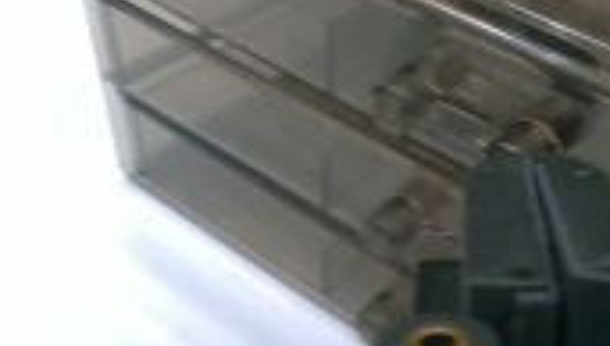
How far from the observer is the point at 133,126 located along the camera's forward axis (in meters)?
0.237

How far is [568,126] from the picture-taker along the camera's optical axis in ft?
0.424

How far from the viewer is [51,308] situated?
221 mm

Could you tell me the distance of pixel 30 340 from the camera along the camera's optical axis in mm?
213

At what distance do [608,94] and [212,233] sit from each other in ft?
0.463

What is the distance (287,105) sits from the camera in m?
0.182

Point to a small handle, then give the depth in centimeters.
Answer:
(479, 105), 14.3 centimeters

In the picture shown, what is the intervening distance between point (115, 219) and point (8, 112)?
66mm

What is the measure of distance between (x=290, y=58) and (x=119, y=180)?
102 millimetres

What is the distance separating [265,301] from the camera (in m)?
0.220

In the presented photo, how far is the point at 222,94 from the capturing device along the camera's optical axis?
197 millimetres

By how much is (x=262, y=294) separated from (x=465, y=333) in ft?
0.521

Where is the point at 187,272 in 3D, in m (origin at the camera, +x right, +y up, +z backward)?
(-0.031, -0.028, -0.228)

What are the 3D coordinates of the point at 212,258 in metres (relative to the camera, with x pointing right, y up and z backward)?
(-0.025, -0.024, -0.232)

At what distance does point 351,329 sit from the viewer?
21.1 centimetres
